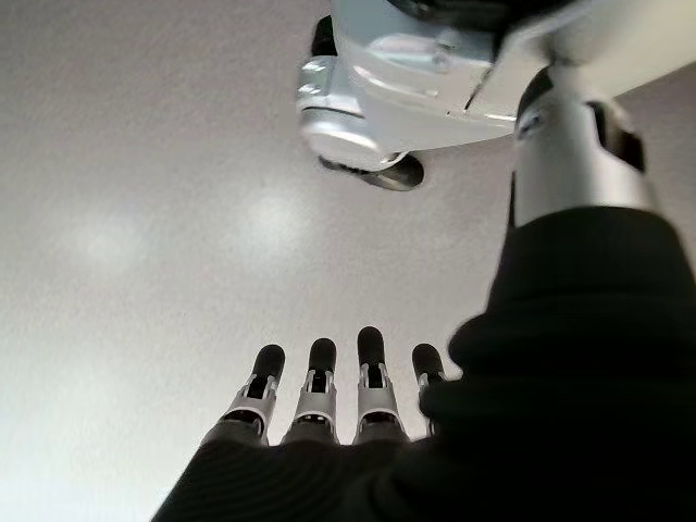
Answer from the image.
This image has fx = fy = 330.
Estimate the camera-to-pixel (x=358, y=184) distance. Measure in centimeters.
approx. 57.6 centimetres
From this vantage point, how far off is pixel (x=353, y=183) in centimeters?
approx. 57.5 centimetres
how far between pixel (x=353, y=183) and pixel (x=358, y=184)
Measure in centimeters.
approx. 0.8 centimetres
